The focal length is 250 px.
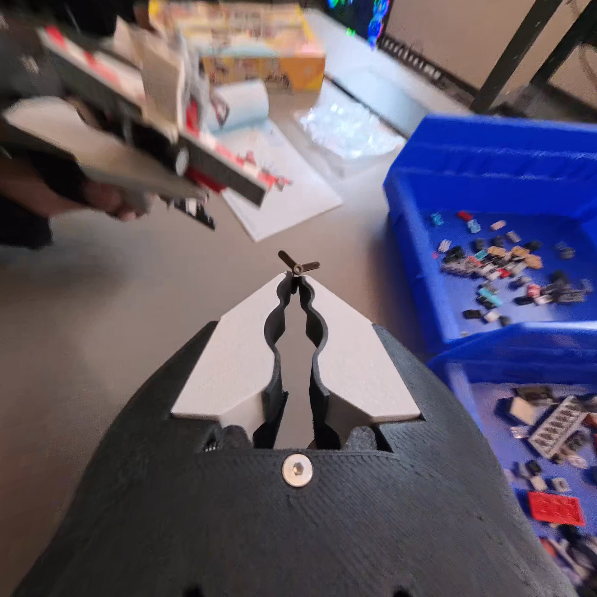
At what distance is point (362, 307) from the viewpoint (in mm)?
254

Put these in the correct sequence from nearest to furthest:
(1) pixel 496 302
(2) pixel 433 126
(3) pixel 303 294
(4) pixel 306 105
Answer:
(3) pixel 303 294 → (2) pixel 433 126 → (1) pixel 496 302 → (4) pixel 306 105

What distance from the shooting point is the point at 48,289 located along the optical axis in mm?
234

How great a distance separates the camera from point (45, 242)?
0.226 meters

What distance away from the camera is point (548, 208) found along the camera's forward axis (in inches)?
13.00

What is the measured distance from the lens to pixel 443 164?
272 millimetres

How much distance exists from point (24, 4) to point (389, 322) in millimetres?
1196

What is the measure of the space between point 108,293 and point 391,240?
305 millimetres

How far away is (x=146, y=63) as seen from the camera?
0.101m

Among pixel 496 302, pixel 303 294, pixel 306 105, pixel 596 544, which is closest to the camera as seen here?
pixel 303 294

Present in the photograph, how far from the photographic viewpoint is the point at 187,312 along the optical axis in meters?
0.236

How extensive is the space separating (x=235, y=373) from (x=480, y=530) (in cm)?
6.2

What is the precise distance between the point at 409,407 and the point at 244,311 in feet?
0.219

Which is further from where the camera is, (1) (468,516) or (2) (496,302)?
(2) (496,302)

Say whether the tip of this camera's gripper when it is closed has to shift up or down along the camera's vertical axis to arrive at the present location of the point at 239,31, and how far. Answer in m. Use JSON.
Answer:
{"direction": "up", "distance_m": 0.414}

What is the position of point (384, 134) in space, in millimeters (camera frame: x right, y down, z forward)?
(133, -252, 385)

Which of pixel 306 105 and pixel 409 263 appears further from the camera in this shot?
pixel 306 105

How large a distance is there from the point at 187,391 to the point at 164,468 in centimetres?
1.9

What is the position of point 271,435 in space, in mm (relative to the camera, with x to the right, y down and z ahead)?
(-21, 107, 196)

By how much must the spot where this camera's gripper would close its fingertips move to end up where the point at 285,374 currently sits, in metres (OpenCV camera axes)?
(-0.010, 0.081, 0.066)

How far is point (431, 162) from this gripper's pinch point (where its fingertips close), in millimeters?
228

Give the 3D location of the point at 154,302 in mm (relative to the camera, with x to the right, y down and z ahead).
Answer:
(-137, 3, 238)

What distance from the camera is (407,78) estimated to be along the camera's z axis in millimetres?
485

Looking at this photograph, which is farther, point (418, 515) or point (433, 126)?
point (433, 126)

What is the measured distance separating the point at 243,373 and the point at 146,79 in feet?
0.421

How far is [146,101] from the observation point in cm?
11.3

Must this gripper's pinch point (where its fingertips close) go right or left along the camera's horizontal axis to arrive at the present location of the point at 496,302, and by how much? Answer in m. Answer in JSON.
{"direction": "right", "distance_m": 0.208}
